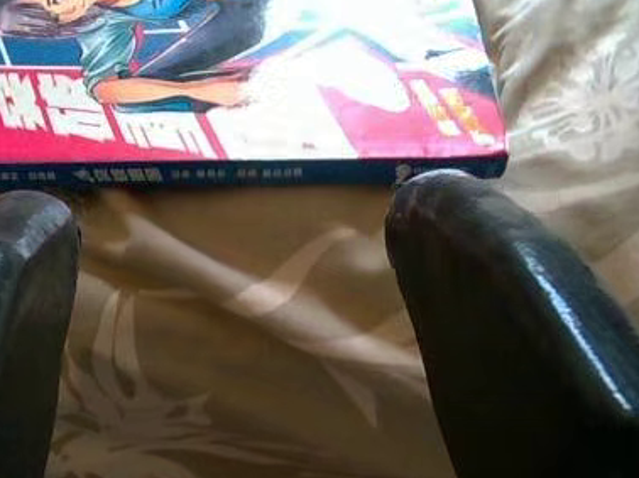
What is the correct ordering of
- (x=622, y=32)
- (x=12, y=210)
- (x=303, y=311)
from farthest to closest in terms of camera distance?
(x=622, y=32) > (x=303, y=311) > (x=12, y=210)

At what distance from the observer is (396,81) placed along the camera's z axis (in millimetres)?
263

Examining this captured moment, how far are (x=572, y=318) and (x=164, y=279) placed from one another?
0.187m

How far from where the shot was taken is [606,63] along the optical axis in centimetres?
29.1

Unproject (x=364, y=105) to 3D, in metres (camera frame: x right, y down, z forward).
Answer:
(0.015, -0.048, 0.255)

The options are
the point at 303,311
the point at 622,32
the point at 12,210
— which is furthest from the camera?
the point at 622,32

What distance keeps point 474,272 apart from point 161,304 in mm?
176

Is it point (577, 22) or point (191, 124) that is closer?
point (191, 124)

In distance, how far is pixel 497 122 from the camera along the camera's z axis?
0.836 ft

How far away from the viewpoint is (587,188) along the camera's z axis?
0.261 meters

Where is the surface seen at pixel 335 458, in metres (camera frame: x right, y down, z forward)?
(0.006, 0.091, 0.278)

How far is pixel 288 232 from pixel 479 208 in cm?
16.2

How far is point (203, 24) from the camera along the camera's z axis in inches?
10.88

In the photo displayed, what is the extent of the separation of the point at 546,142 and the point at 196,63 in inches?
5.31

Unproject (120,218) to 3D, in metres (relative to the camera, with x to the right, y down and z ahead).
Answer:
(-0.070, -0.007, 0.234)

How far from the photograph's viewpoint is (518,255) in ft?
0.231

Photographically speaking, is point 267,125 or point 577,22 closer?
point 267,125

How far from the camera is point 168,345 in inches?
9.45

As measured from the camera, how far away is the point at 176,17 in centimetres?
27.8

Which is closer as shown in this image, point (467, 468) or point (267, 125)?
point (467, 468)

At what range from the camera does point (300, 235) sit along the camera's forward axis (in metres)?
0.241

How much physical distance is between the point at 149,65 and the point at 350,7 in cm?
8.5

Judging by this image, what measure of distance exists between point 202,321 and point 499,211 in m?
0.173
